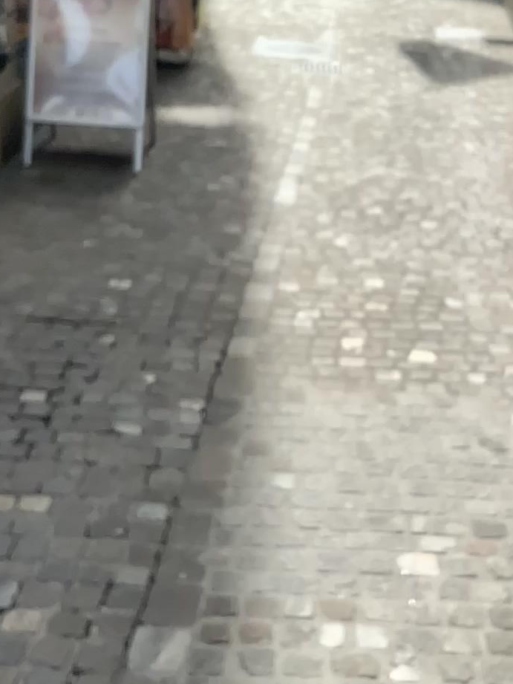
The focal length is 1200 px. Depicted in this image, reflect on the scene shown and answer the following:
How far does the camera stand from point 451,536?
10.5 ft

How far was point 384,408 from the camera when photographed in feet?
12.9

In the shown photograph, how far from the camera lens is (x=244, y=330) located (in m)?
4.53

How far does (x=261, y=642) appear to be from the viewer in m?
2.75

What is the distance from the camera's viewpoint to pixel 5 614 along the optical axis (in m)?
2.82

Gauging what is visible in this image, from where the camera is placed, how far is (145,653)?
2702 mm

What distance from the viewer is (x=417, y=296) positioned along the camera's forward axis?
4812 mm

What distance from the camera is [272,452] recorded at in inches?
143

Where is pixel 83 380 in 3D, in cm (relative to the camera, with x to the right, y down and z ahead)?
(-57, 13, 406)

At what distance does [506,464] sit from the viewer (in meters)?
3.57
